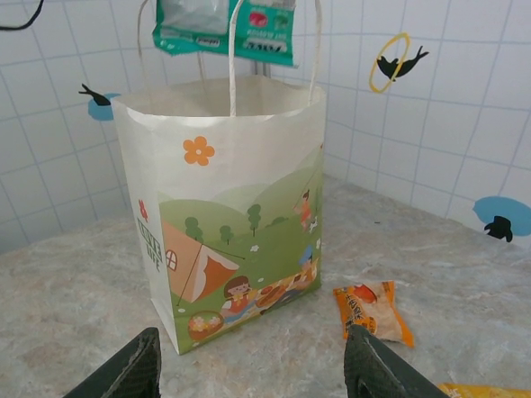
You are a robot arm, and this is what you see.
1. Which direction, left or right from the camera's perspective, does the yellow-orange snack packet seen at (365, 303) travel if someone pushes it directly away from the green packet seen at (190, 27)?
right
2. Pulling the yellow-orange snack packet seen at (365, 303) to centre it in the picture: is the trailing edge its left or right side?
right
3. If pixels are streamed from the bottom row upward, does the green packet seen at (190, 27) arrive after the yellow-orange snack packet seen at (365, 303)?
yes
